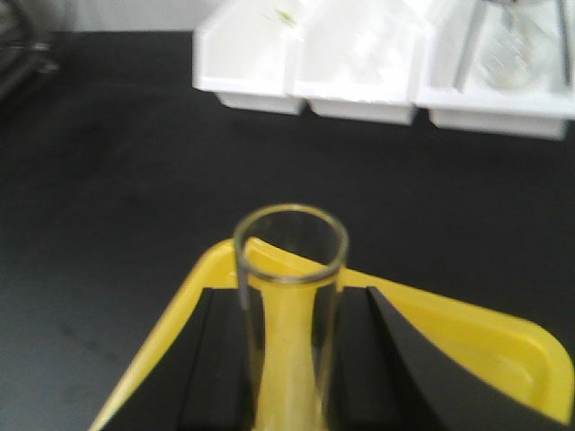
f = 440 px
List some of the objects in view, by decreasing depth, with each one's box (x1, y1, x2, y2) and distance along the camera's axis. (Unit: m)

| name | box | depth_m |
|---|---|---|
| white plastic bin | [193, 0, 322, 114] | 0.674 |
| white plastic bin | [291, 0, 447, 125] | 0.636 |
| white plastic bin | [416, 0, 575, 139] | 0.410 |
| yellow tray | [90, 240, 574, 431] | 0.330 |

